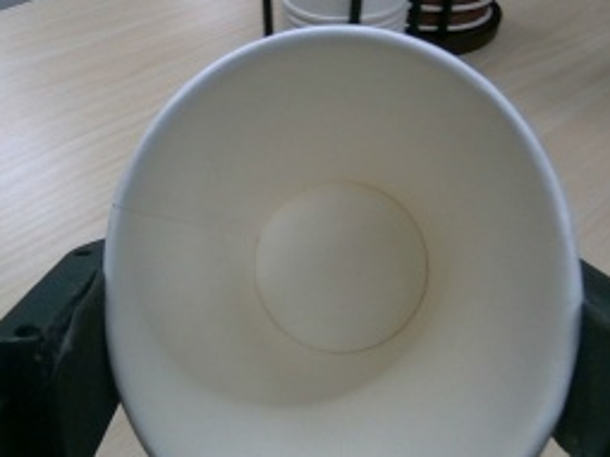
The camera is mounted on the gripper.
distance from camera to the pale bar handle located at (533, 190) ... not in frame
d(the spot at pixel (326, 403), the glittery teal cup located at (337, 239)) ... can't see any glittery teal cup
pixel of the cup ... (338, 266)
